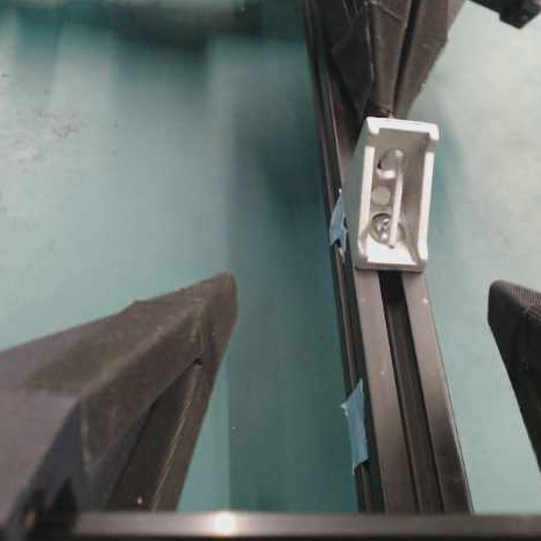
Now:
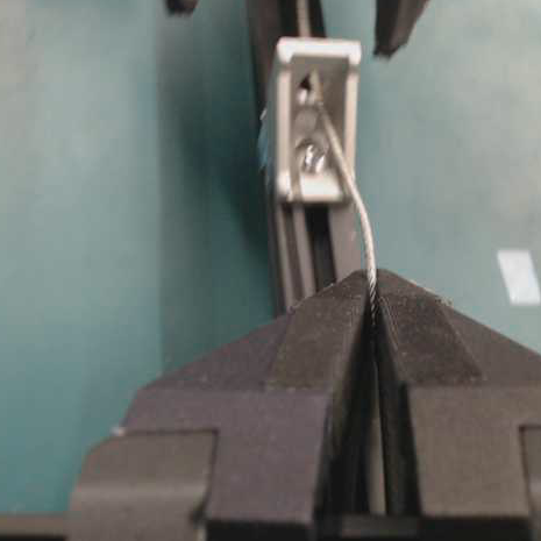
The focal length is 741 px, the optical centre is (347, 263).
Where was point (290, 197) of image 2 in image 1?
[369, 259]
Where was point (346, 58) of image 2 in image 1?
[426, 134]
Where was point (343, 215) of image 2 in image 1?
[415, 284]
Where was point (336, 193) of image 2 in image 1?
[409, 262]
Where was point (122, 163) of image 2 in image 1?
[193, 238]
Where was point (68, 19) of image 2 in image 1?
[145, 111]
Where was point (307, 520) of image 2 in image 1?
on the gripper
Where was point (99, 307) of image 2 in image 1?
hidden
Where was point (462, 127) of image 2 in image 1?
[507, 225]
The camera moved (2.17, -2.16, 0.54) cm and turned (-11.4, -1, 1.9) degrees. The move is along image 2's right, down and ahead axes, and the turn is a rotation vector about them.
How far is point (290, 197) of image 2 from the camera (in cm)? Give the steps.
In image 1: (369, 259)
Lens distortion: small
With the camera's turn undone = (369, 259) rotated by (11.4, 1, -1.9) degrees = (380, 108)
Shift in x = 380 - 290 = 90 px
Pixels from centre = 380 - 347 = 33 px
Depth = (focal length · move right - pixels from centre · move ahead) / shift = (741 · 2.17 - 33 · 0.54) / 90 = (1607.97 - 17.82) / 90 = 1590.15 / 90 = 17.7 cm
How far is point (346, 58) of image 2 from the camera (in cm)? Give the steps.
In image 1: (426, 134)
Lens distortion: small
With the camera's turn undone = (426, 134) rotated by (11.4, 1, -1.9) degrees = (437, -29)
Shift in x = 437 - 346 = 91 px
Pixels from centre = 437 - 347 = 90 px
Depth = (focal length · move right - pixels from centre · move ahead) / shift = (741 · 2.17 - 90 · 0.54) / 91 = (1607.97 - 48.6) / 91 = 1559.37 / 91 = 17.1 cm
